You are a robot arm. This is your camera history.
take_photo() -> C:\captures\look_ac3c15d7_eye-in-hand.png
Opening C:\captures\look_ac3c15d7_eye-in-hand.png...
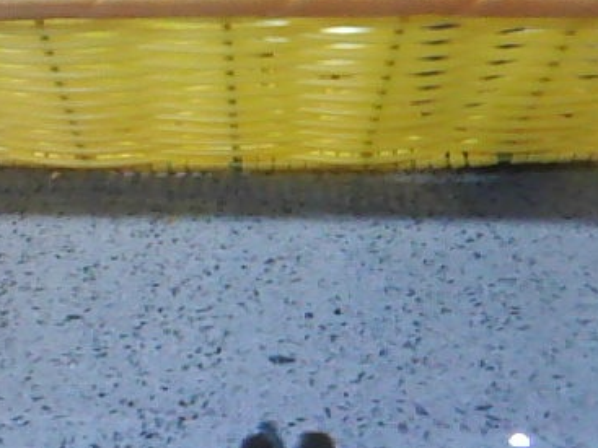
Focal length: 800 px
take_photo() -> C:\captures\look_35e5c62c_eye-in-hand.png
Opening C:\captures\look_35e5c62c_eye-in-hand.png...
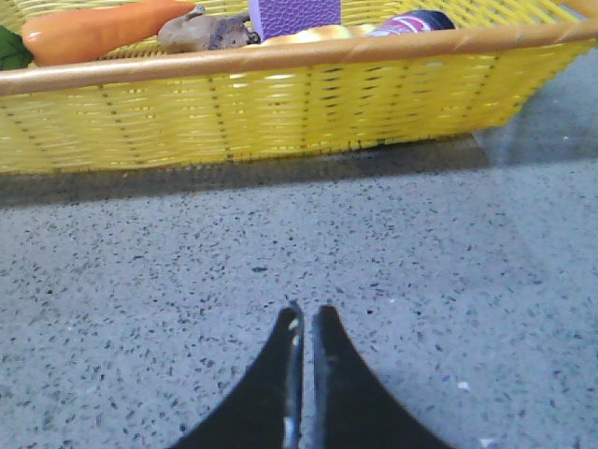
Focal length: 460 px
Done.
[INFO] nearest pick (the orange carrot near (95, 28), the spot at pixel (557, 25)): spot at pixel (557, 25)
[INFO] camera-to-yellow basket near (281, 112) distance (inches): 8
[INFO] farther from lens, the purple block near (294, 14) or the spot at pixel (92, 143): purple block near (294, 14)
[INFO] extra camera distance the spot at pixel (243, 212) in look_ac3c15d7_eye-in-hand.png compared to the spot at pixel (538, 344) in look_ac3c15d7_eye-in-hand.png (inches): 2
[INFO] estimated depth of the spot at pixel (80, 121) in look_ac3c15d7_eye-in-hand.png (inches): 9
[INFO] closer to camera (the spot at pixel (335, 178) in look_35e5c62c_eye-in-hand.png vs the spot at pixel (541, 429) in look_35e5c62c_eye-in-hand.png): spot at pixel (541, 429) in look_35e5c62c_eye-in-hand.png
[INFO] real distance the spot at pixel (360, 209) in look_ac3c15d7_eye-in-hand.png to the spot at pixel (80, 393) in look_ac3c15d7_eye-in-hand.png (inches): 4
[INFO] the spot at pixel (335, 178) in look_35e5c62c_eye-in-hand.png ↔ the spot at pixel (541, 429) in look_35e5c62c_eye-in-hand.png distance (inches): 6
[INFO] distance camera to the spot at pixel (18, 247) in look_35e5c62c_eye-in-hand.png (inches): 8
